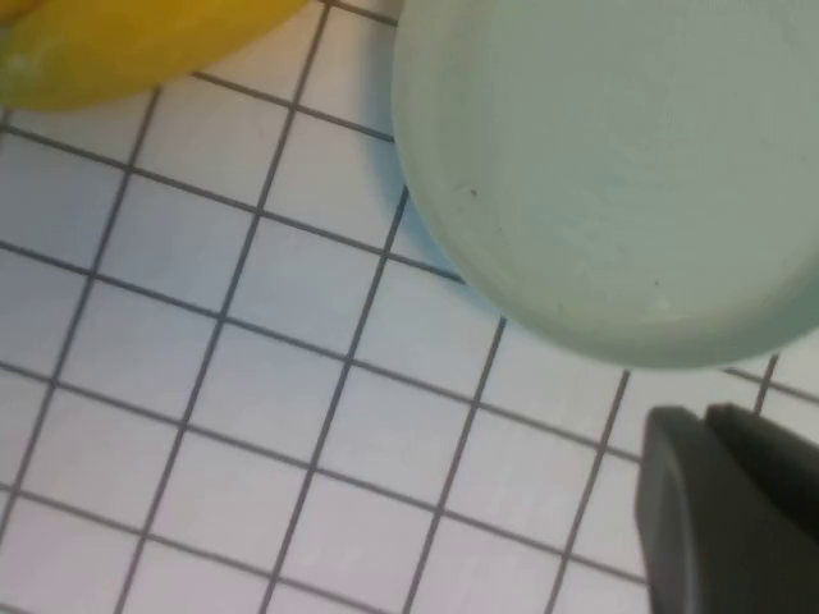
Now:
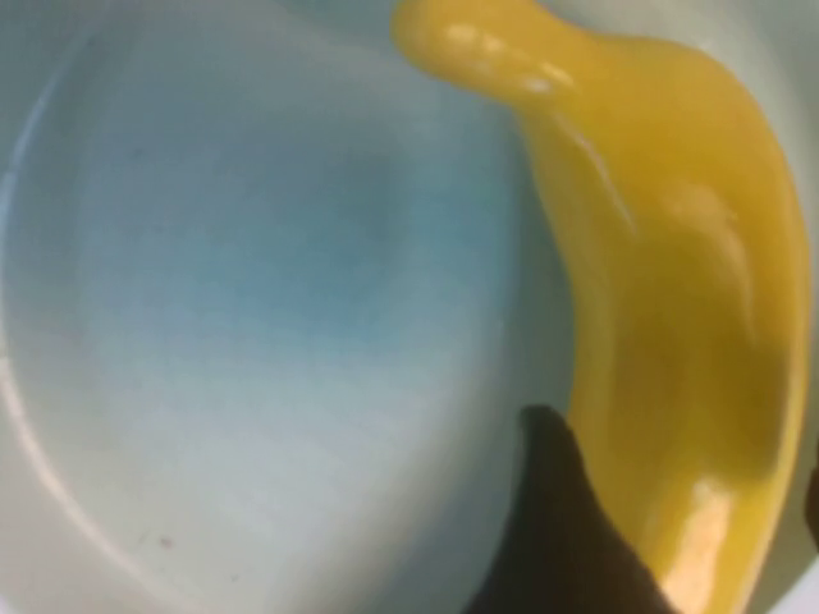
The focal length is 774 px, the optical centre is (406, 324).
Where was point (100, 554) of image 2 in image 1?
[436, 193]
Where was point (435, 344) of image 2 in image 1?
[656, 126]
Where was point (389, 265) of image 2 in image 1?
[642, 70]
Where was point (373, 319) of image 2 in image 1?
[624, 100]
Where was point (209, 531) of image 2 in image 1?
[492, 210]
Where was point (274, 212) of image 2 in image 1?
[587, 24]
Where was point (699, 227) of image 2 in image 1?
out of view
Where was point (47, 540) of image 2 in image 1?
[416, 167]
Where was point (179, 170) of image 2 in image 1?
out of view
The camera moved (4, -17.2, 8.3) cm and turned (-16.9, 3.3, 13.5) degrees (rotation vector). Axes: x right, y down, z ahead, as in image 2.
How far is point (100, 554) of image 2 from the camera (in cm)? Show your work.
In image 1: (436, 193)
Lens distortion: small
With the camera's turn undone = (436, 193) rotated by (16.9, -3.3, -13.5) degrees = (329, -58)
Parallax in y = -58 - 554 = -612 px
Pixels from centre = -58 - 324 = -382 px
Depth = (focal length * move down - pixels from centre * move ahead) / parallax = (774 * (-17.2) - (-382) * 8.3) / (-612) = (-13312.8 - (-3170.6)) / (-612) = -10142.2 / (-612) = 16.6 cm
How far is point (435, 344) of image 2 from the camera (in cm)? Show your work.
In image 1: (656, 126)
Lens distortion: small
With the camera's turn undone = (656, 126) rotated by (16.9, -3.3, -13.5) degrees = (551, -196)
Parallax in y = -196 - 344 = -540 px
Pixels from centre = -196 - 324 = -520 px
Depth = (focal length * move down - pixels from centre * move ahead) / parallax = (774 * (-17.2) - (-520) * 8.3) / (-540) = (-13312.8 - (-4316)) / (-540) = -8996.8 / (-540) = 16.7 cm
